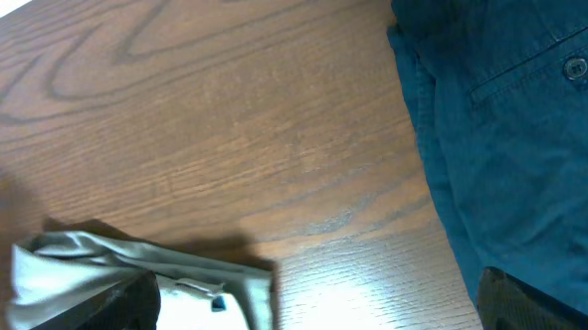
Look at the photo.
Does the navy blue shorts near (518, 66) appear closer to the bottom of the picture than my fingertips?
no

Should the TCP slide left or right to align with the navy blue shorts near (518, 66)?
right

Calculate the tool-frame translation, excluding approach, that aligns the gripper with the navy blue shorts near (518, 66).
0.145 m right, then 0.049 m up

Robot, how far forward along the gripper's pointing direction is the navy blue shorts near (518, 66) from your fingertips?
0.172 m

